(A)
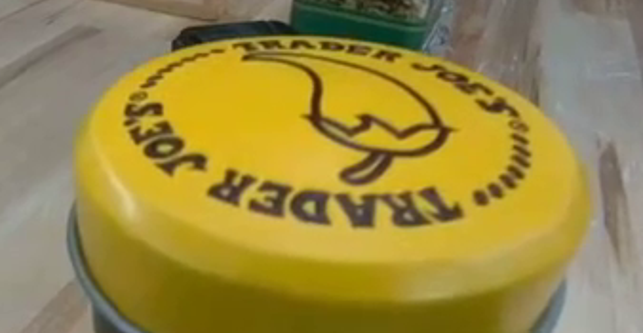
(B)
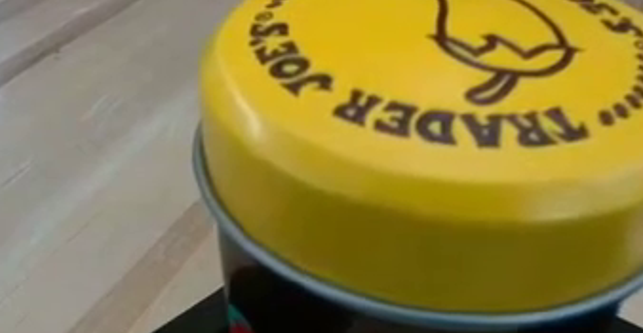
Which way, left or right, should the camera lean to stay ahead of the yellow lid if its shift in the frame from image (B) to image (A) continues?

Left.

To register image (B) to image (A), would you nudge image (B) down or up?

Down.

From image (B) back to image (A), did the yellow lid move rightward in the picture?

No.

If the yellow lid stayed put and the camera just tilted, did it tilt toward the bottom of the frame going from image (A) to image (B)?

Yes.

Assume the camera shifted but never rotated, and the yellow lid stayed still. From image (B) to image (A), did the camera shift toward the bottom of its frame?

No.

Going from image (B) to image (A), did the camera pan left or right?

Right.

